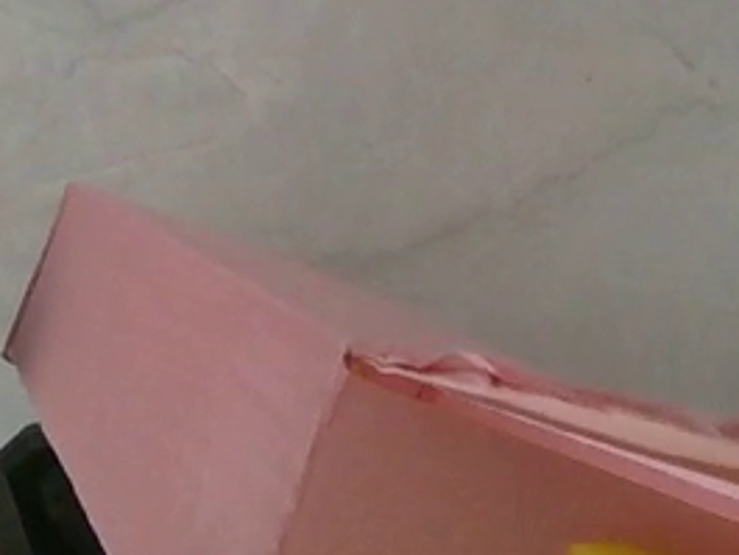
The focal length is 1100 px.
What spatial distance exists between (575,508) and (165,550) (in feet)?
0.16

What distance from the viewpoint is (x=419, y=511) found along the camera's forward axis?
101mm

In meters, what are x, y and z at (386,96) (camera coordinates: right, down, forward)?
(0.005, -0.063, 0.379)

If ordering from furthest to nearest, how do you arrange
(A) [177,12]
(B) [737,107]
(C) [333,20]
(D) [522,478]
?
1. (A) [177,12]
2. (C) [333,20]
3. (B) [737,107]
4. (D) [522,478]

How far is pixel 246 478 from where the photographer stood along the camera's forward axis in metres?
0.11

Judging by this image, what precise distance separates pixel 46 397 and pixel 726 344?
0.650ft

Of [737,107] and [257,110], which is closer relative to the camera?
[737,107]

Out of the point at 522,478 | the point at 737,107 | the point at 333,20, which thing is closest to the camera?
the point at 522,478

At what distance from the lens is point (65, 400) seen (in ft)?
0.59

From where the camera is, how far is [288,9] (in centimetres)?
40.2

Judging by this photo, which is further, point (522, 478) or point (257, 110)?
point (257, 110)

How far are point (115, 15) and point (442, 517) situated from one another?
39.0cm

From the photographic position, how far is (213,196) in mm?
415

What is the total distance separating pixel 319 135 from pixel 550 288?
0.336 feet

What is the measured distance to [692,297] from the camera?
322mm

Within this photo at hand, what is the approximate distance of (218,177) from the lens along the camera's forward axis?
41.5cm

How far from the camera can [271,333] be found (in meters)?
0.12

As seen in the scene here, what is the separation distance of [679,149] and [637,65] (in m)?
0.03

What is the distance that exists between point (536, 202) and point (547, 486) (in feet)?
0.83

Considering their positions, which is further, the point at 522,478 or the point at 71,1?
the point at 71,1

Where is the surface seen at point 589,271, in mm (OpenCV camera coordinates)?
(65, -2, 338)

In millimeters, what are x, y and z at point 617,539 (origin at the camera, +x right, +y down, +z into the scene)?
(21, 22, 98)

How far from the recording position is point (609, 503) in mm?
98
